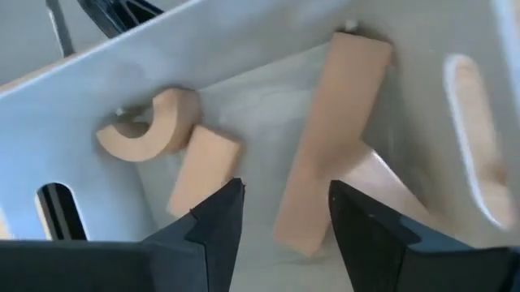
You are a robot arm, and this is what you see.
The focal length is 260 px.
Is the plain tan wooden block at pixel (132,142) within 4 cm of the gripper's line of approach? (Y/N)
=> N
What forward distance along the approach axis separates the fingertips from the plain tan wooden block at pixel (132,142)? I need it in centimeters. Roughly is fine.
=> 5 cm
